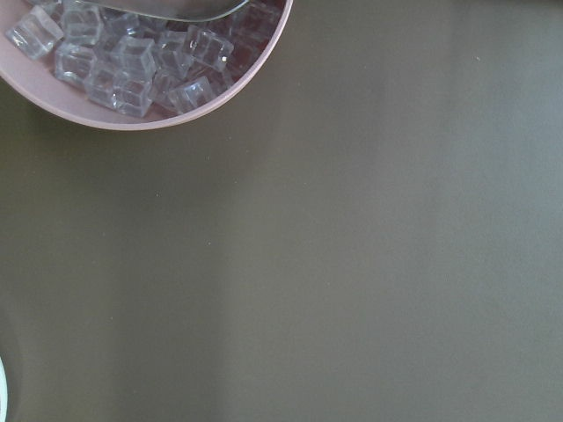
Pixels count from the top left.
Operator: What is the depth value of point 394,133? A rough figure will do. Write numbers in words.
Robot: three hundred thirty-five millimetres
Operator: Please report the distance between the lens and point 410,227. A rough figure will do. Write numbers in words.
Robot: three hundred thirty-eight millimetres
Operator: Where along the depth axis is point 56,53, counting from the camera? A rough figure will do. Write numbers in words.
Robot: two hundred eighty-one millimetres
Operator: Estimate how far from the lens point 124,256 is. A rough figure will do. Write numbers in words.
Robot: three hundred thirty-four millimetres
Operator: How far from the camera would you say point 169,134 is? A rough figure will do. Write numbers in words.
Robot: three hundred thirty-one millimetres
